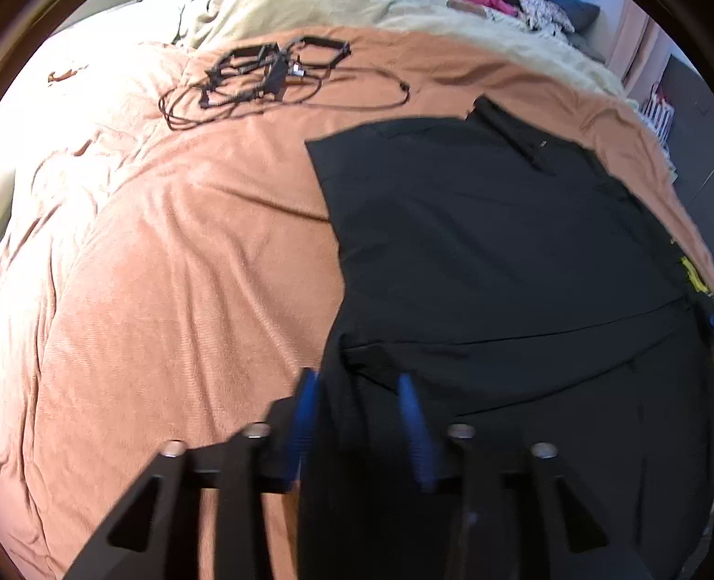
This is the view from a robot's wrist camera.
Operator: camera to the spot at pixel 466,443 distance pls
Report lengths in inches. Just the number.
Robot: 2.6
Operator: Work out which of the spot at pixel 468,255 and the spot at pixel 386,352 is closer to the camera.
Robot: spot at pixel 386,352
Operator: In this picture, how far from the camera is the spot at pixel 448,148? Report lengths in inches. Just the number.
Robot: 9.5
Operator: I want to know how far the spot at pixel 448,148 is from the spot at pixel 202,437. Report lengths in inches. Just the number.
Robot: 11.9
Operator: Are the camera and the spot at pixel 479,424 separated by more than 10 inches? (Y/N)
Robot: N
